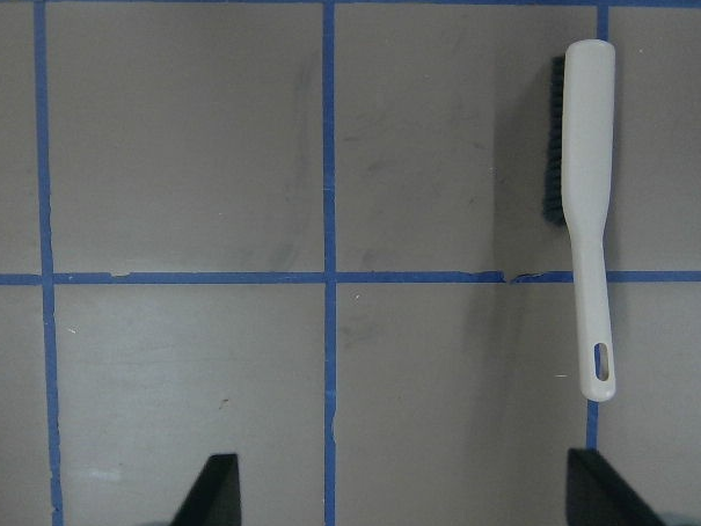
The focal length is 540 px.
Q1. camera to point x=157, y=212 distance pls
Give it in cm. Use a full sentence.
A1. From the lens, point x=157, y=212 is about 46.8 cm away.

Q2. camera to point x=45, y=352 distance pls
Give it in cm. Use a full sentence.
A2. From the lens, point x=45, y=352 is about 47.6 cm away.

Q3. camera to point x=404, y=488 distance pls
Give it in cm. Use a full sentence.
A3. From the lens, point x=404, y=488 is about 48.6 cm away.

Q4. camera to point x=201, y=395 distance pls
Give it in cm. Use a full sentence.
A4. From the lens, point x=201, y=395 is about 48.0 cm away.

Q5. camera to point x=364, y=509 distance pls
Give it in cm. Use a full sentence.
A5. From the lens, point x=364, y=509 is about 48.7 cm away.

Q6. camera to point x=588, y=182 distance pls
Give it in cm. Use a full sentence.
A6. From the lens, point x=588, y=182 is about 41.4 cm away.

